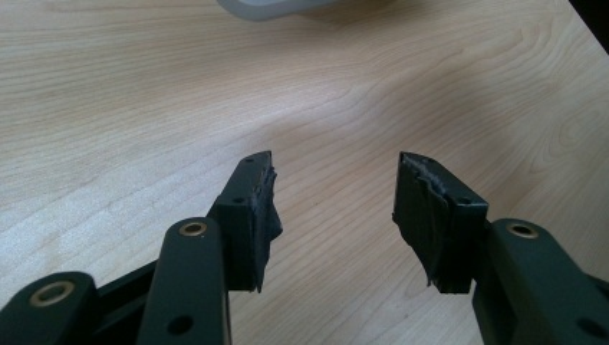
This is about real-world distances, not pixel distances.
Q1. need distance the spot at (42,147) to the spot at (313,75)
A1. Approximately 15.2 centimetres.

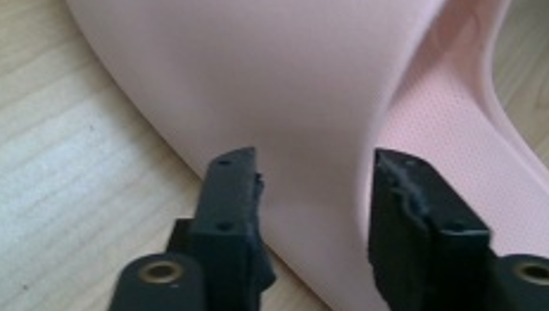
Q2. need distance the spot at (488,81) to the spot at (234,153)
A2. Approximately 11.3 centimetres.

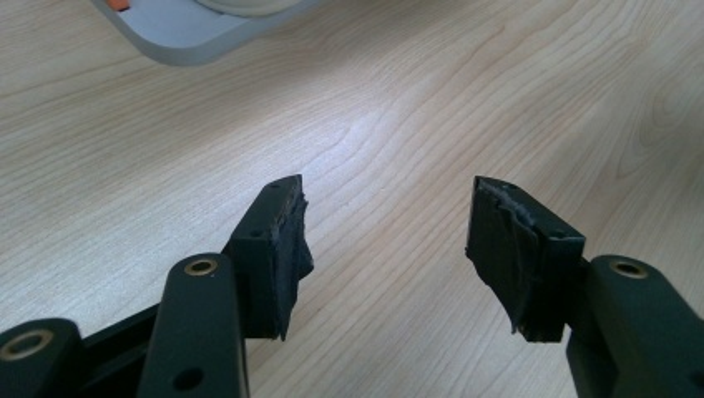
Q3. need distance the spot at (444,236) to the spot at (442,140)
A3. Approximately 5.6 centimetres.

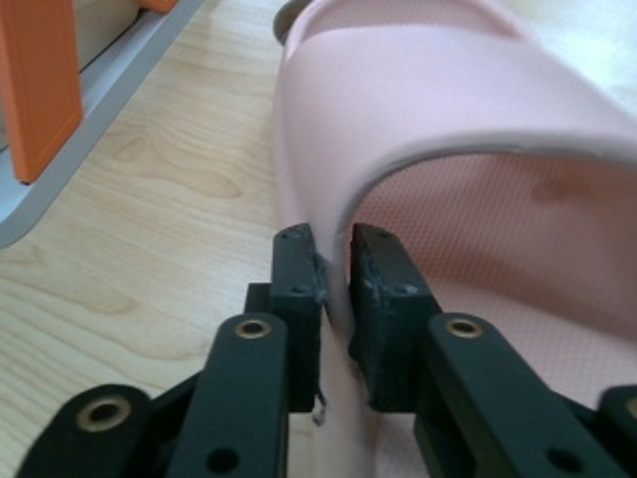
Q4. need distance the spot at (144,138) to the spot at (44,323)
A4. Approximately 8.8 centimetres.

